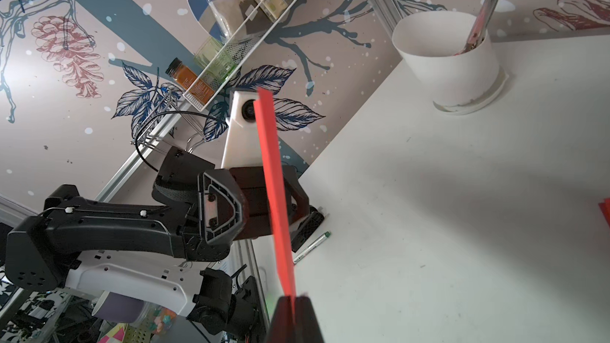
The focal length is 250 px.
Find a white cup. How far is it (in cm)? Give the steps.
Position in the image: (461, 80)
Opposite edges: (421, 12), (485, 105)
Apparent size = √((485 − 421)² + (105 − 12)²) = 113 px
Real size ≈ 19.2 cm
Distance from the camera = focal length × real size ÷ apparent size = 250 × 19.2 ÷ 113 = 42.5 cm
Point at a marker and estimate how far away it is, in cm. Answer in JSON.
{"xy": [326, 234], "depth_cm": 52.6}
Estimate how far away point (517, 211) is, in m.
0.320
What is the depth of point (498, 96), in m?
0.436
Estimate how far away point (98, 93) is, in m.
0.607
